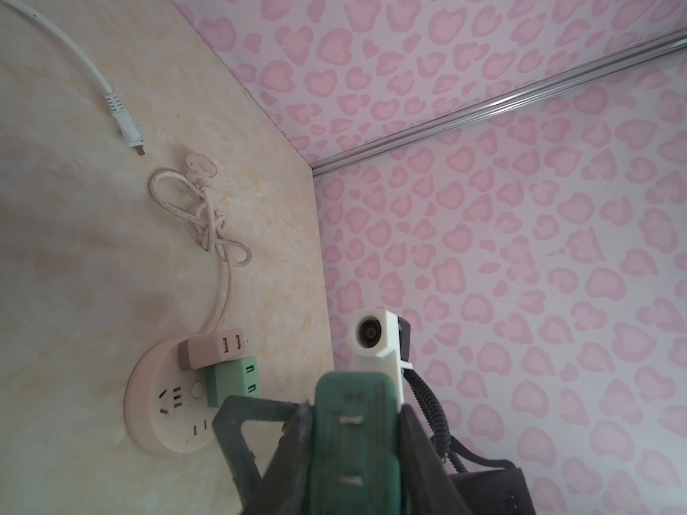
[INFO] sensor-to-surface at (199, 68) distance: 0.448 m
[INFO] depth of the surface at (23, 130): 0.231 m
[INFO] sensor-to-surface at (345, 300) distance: 0.769 m
[INFO] distance the surface at (437, 363) to the surface at (452, 319): 0.101 m
[INFO] Distance (the surface at (140, 427), the surface at (199, 68)): 0.453 m
[INFO] closer: the surface at (452, 319) or the surface at (140, 427): the surface at (140, 427)
[INFO] lens-to-surface at (494, 169) distance: 0.703 m
